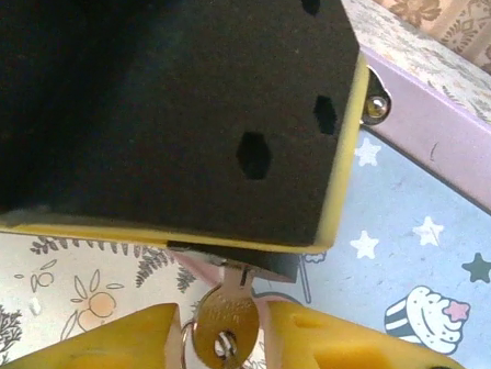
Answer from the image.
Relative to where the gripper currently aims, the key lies 0.1 centimetres to the right and 0.8 centimetres up.
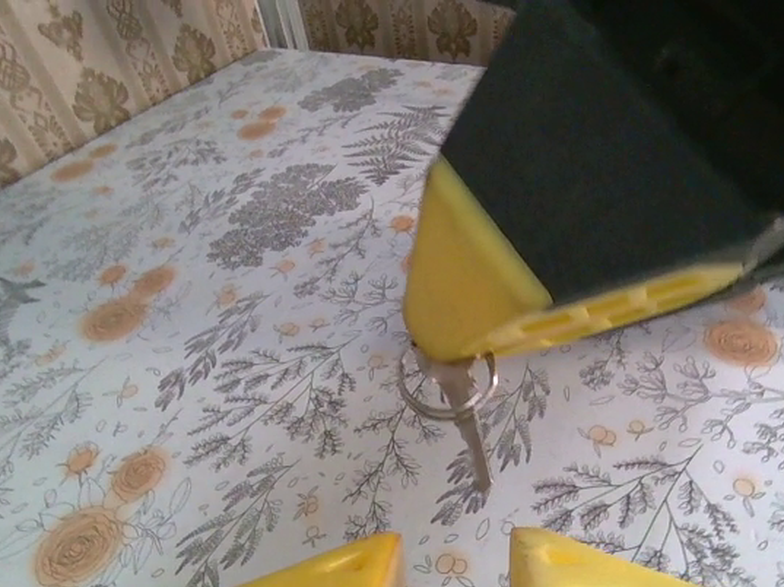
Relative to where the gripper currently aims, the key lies 0.1 centimetres to the left and 1.4 centimetres up.
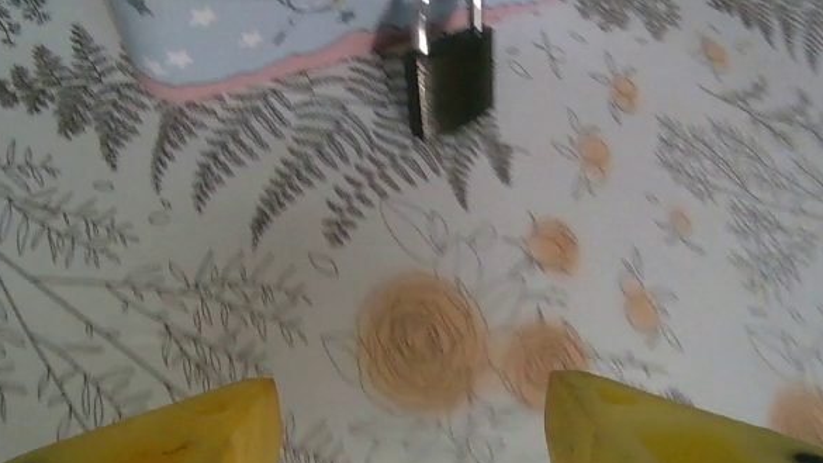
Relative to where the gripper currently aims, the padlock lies 1.2 centimetres to the right and 3.4 centimetres up.
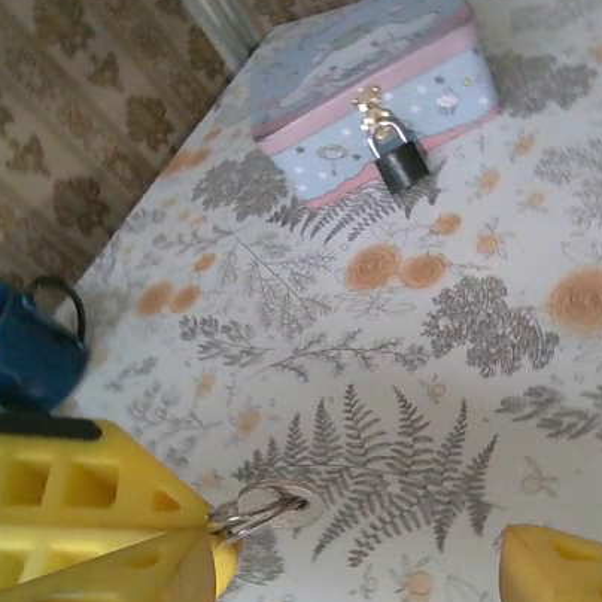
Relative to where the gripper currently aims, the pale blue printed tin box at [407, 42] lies 4.1 centimetres to the right and 8.7 centimetres up.
